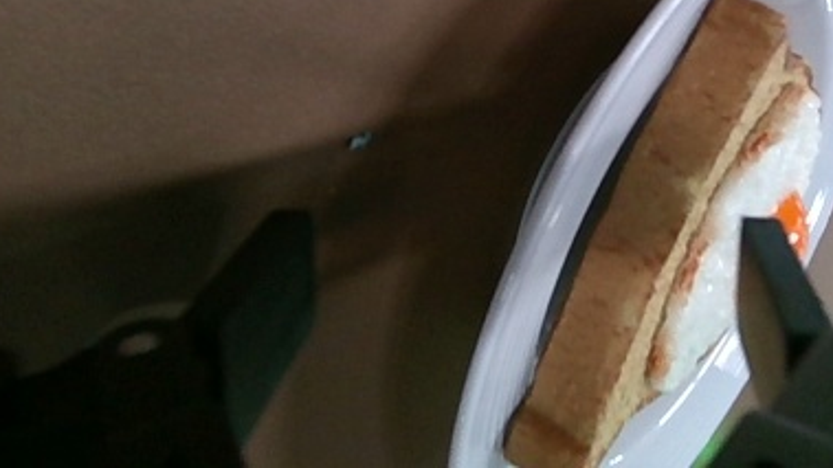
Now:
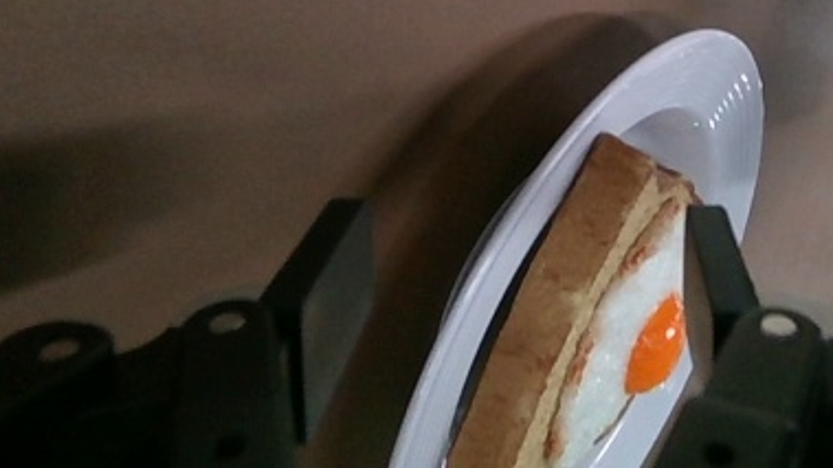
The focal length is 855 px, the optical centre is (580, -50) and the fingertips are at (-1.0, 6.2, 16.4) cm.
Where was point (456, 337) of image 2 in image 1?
[548, 223]
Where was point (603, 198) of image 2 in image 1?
[725, 64]
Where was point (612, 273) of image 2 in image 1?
[729, 161]
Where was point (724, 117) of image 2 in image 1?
out of view
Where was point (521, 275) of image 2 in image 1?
[622, 159]
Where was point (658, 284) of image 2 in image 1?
[779, 180]
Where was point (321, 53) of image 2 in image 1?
out of view
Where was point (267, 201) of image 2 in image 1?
[311, 44]
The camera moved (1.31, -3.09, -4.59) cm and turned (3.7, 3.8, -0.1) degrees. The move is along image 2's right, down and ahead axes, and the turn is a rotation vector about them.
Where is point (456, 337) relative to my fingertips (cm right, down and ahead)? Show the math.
In image 1: (548, 223)
Lens distortion: small
Corrected for the turn = (548, 223) rotated by (-3.7, -3.8, 0.1) degrees = (489, 287)
Shift in y = 287 − 337 = -50 px
Pixels from centre = 287 − (-50) = 337 px
Depth = (focal length × move down − pixels from centre × move ahead) ÷ shift = (855 × (-3.09) − 337 × (-4.59)) ÷ (-50) = (-2641.95 − (-1546.83)) ÷ (-50) = -1095.12 ÷ (-50) = 21.9 cm
Right of the camera = (x − centre x) × depth ÷ focal length = (456 − 580) × 21.9 ÷ 855 = -3.2 cm
Down from the camera = (y − centre y) × depth ÷ focal length = (337 − (-50)) × 21.9 ÷ 855 = 9.9 cm
Offset = (right, down, depth) − fingertips = (-3.2, 9.9, 21.9) − (-1.0, 6.2, 16.4) = (-2.2, 3.7, 5.5) cm
Between the fingers? no
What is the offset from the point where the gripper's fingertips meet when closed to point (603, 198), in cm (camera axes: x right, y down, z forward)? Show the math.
In image 1: (725, 64)
Lens distortion: small
Corrected for the turn = (725, 64) rotated by (-3.7, -3.8, 0.1) degrees = (668, 120)
Shift in y = 120 − 198 = -78 px
Pixels from centre = 120 − (-50) = 170 px
Depth = (focal length × move down − pixels from centre × move ahead) ÷ shift = (855 × (-3.09) − 170 × (-4.59)) ÷ (-78) = (-2641.95 − (-780.3)) ÷ (-78) = -1861.65 ÷ (-78) = 23.9 cm
Right of the camera = (x − centre x) × depth ÷ focal length = (603 − 580) × 23.9 ÷ 855 = 0.6 cm
Down from the camera = (y − centre y) × depth ÷ focal length = (198 − (-50)) × 23.9 ÷ 855 = 6.9 cm
Offset = (right, down, depth) − fingertips = (0.6, 6.9, 23.9) − (-1.0, 6.2, 16.4) = (1.6, 0.7, 7.5) cm
Between the fingers? no
